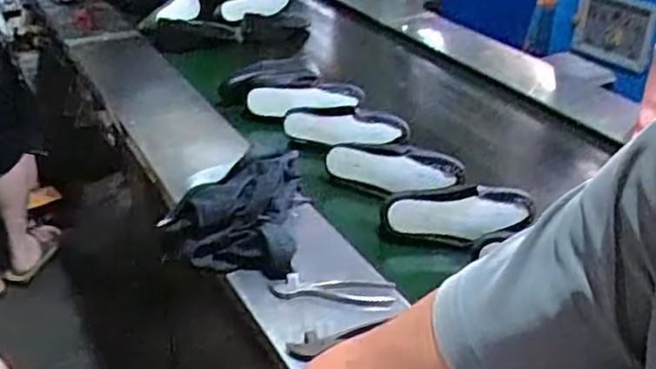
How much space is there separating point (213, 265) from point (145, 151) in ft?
2.832

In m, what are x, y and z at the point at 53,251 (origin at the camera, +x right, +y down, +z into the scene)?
(-0.935, 0.227, 2.295)

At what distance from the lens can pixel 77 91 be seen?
233.0cm

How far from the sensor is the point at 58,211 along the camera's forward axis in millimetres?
2468

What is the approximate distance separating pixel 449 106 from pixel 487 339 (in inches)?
62.96

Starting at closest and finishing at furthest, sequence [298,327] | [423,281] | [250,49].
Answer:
[298,327]
[423,281]
[250,49]

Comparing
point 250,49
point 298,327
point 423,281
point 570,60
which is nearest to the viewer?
point 298,327

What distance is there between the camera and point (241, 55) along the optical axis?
94.82 inches

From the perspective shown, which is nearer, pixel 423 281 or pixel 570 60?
pixel 423 281

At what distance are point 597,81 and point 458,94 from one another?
1163 mm

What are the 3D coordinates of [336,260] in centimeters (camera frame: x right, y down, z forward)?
(1.4, 12.8, 113.3)

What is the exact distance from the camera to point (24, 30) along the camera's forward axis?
2323mm

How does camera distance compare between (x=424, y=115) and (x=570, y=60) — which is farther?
(x=570, y=60)

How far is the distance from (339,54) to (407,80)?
830 millimetres

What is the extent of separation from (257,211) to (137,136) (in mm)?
790

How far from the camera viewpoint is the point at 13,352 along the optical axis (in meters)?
2.057

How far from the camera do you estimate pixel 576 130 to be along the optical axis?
2281 millimetres

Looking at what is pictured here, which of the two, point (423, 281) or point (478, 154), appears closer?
point (423, 281)

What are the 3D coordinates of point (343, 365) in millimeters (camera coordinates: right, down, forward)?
(8, 101, 376)

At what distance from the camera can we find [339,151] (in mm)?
1425

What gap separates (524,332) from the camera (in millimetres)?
320

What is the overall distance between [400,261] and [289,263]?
10.56 inches

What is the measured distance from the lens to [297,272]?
3.619 ft
